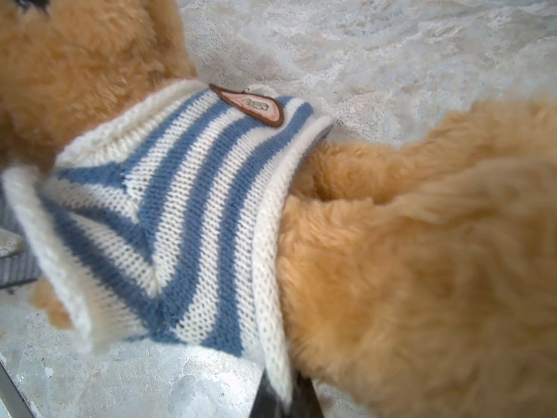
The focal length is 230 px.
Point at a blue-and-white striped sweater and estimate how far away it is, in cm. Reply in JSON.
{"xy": [149, 218], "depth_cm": 8.1}
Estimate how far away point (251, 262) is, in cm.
7.8
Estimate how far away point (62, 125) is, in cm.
9.6
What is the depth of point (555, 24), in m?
0.198
